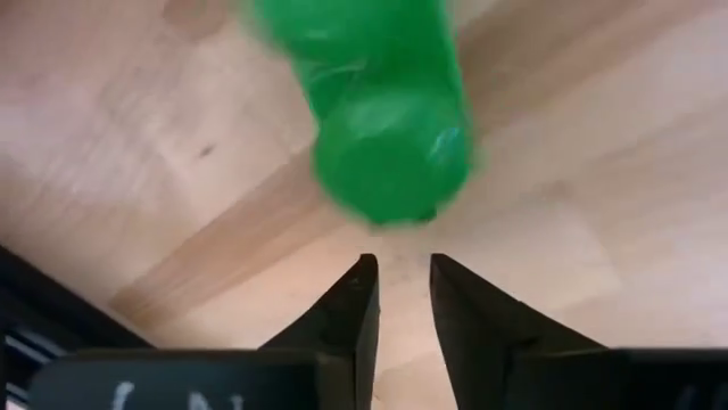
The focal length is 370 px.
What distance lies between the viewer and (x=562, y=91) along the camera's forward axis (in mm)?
92

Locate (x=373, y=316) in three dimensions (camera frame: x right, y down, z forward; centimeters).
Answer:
(0.1, 2.4, 8.4)

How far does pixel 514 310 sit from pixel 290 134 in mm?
76

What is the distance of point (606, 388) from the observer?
0.04 m

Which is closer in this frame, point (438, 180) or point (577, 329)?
point (438, 180)

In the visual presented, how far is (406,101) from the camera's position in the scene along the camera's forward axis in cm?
6.9

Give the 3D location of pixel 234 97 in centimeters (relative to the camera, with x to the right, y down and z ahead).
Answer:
(-3.8, -3.2, 10.4)

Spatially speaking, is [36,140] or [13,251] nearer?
[36,140]

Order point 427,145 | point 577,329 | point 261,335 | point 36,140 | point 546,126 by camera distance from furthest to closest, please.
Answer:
point 261,335
point 577,329
point 36,140
point 546,126
point 427,145

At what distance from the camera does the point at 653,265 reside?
12.0 centimetres

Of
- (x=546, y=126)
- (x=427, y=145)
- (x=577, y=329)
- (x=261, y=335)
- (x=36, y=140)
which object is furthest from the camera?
(x=261, y=335)

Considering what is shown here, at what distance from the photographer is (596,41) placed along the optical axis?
0.09 m

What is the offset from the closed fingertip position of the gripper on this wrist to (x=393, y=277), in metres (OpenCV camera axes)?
(-0.001, 0.006, 0.028)

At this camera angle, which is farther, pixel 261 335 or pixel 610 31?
pixel 261 335

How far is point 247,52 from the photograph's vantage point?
0.316 feet

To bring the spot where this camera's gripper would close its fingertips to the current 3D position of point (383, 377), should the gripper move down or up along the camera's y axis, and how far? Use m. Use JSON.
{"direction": "down", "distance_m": 0.063}

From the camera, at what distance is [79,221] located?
5.61 inches

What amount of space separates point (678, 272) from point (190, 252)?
0.570 ft

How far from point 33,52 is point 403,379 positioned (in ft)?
0.61

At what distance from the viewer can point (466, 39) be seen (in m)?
0.09

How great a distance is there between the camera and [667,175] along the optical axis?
10.1 centimetres

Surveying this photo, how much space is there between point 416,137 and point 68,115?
0.11 m

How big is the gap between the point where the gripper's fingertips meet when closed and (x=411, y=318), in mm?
49

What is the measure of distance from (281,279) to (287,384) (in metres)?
0.11

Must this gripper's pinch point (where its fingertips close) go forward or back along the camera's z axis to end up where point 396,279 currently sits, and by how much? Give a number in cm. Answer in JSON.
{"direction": "forward", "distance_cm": 2.9}

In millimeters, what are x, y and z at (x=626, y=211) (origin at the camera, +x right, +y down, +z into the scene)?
(78, 1, 109)

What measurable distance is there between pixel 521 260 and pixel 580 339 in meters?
0.07
